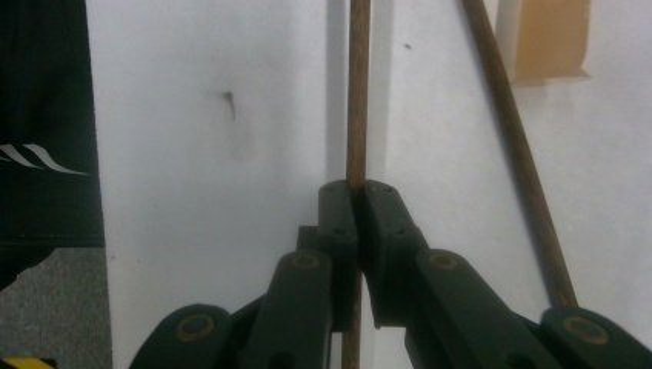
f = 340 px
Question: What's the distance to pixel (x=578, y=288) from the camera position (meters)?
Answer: About 0.128 metres

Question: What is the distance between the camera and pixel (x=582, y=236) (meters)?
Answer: About 0.124 metres

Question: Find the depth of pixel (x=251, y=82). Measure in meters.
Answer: About 0.112 metres

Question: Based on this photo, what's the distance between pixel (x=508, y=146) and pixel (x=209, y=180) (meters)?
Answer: About 0.106 metres

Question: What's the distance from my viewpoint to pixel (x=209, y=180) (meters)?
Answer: About 0.118 metres

